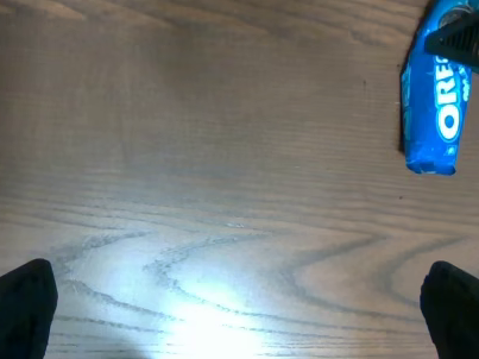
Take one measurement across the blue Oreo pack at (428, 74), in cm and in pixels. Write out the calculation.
Physical size ~ 5.7 cm
Opposite edges: (405, 68), (469, 85)
Size in the image = sqrt((469 - 405)**2 + (85 - 68)**2) = 66 px
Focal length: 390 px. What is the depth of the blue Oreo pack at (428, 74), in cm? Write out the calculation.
Distance from the camera = focal length * physical size / size in the image = 390 * 5.7 / 66 = 33.7 cm
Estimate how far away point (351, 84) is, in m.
0.368
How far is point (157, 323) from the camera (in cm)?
34.2
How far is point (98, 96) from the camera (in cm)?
33.6
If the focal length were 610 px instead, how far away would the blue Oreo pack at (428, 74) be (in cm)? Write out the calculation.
Distance from the camera = focal length * physical size / size in the image = 610 * 5.7 / 66 = 52.7 cm
